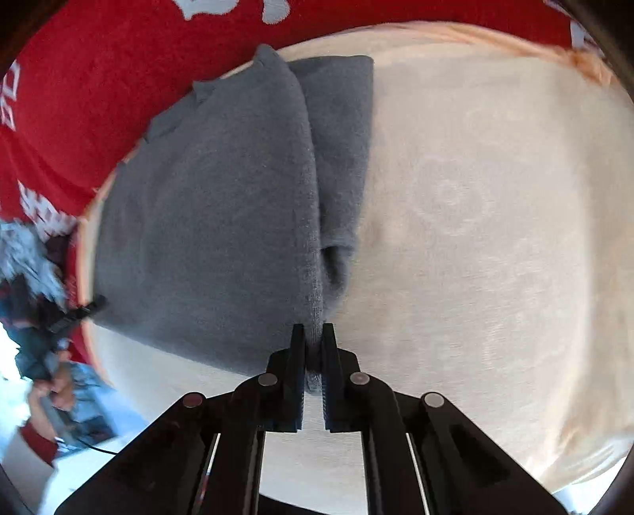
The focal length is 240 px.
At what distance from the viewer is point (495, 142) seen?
0.354 ft

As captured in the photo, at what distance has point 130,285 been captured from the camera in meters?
0.221

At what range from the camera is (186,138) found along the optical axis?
0.661ft

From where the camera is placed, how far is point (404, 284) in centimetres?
12.8

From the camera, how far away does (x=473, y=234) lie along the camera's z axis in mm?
114

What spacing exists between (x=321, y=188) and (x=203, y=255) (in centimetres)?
10.0

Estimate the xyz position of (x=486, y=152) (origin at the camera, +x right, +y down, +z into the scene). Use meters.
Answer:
(0.108, -0.074, 0.110)

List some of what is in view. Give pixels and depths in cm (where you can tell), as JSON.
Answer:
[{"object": "red blanket", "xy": [79, 91]}, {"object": "cream cloth", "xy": [495, 237], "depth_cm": 10.9}]

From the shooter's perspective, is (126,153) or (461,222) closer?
(461,222)

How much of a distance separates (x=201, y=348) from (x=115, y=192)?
0.321 meters

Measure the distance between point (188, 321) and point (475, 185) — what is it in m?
0.225

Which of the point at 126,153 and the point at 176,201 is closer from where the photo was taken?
the point at 176,201

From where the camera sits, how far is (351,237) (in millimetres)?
135

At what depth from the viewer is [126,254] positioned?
23.0cm

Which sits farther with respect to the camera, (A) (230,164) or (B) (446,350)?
(A) (230,164)

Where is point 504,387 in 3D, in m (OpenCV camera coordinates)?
(0.112, 0.068, 0.097)

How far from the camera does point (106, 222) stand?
28.2 centimetres

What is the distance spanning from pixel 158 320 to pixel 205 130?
0.607 ft
